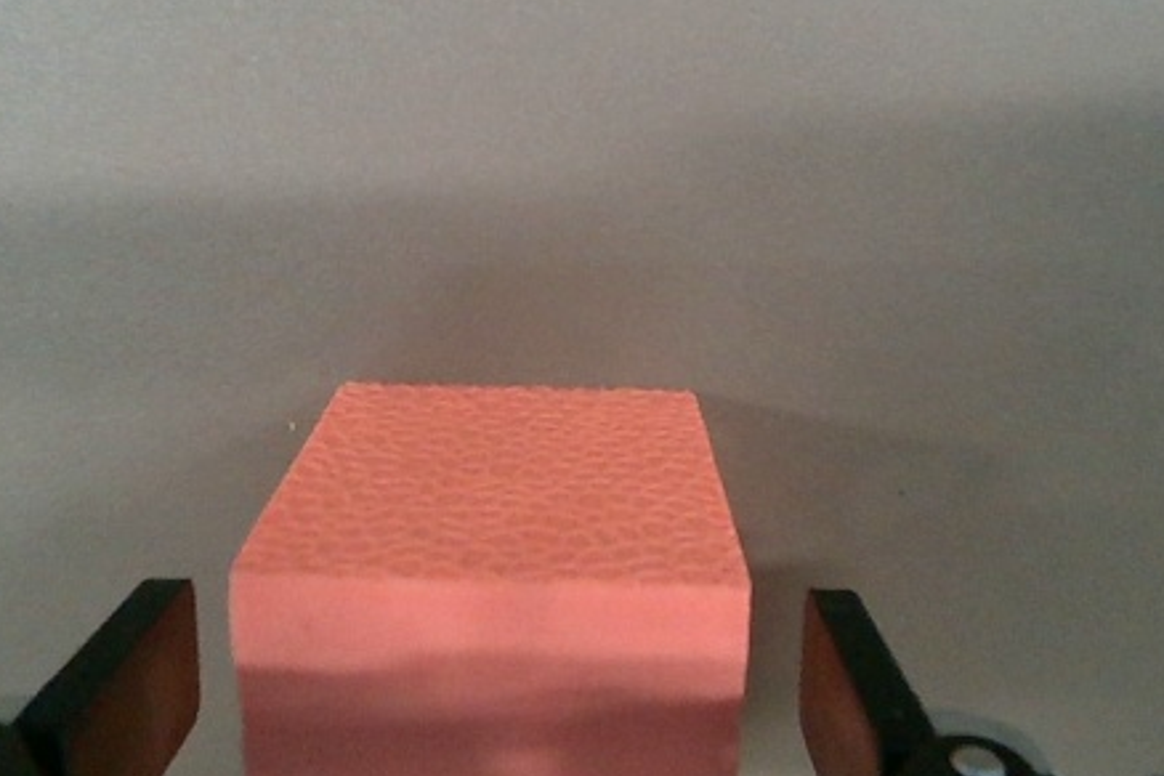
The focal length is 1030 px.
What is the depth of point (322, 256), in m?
0.165
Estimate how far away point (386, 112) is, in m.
0.160
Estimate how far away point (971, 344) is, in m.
0.167
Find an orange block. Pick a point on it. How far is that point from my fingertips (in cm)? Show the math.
Where the fingertips would meet: pixel (501, 640), depth ≈ 16.4 cm
Orange block: pixel (490, 599), depth ≈ 11.5 cm
Ahead = object depth - fingertip depth = 11.5 - 16.4 = -4.9 cm
Right of the fingertips ≈ 0.2 cm
Down from the fingertips ≈ -2.3 cm
Distance = sqrt(ahead^2 + right^2 + down^2) = sqrt((-4.9)^2 + 0.2^2 + (-2.3)^2) = 5.4 cm
